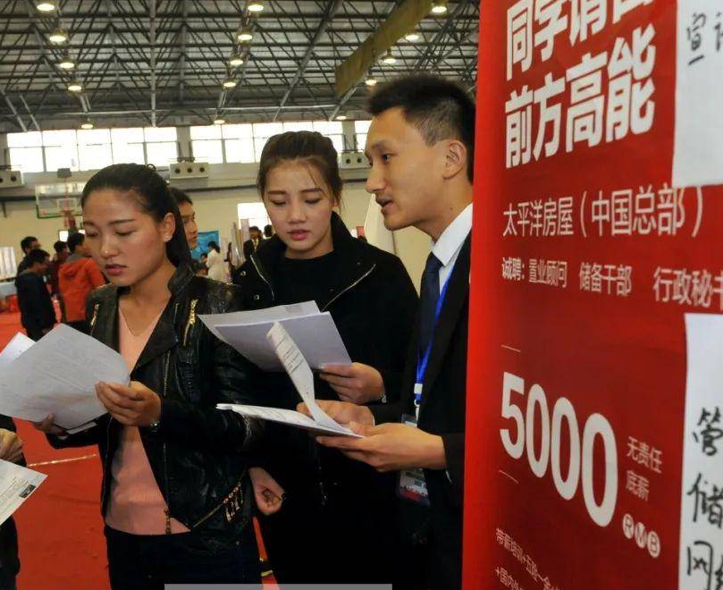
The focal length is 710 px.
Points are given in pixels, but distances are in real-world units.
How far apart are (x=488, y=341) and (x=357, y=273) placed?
0.85 metres

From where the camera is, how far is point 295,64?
58.9 ft

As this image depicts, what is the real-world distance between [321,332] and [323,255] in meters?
0.54

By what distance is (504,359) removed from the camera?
2.91 feet

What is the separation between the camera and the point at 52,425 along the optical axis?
149 centimetres

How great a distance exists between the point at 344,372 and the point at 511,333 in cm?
67

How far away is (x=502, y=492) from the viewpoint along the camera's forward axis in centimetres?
91

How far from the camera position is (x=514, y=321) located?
859 mm

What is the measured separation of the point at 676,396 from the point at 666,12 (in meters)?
0.31

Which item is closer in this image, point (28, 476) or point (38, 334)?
point (28, 476)

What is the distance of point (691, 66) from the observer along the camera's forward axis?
1.79 ft

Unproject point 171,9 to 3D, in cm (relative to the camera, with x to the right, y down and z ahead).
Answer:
(-370, -554, 1364)

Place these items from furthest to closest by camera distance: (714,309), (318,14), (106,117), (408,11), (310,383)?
(106,117) > (318,14) > (408,11) > (310,383) > (714,309)

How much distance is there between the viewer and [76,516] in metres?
3.53

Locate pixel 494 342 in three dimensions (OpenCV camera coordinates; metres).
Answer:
(0.17, 0.06, 0.91)

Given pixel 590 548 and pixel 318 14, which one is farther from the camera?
pixel 318 14

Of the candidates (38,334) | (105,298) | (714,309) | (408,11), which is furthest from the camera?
(408,11)

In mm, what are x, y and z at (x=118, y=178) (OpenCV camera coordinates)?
(-533, -256, 1535)

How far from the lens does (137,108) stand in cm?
1876

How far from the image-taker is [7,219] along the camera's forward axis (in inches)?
771

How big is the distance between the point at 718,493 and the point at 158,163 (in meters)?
20.8

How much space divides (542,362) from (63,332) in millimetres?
815

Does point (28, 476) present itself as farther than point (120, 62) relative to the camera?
No
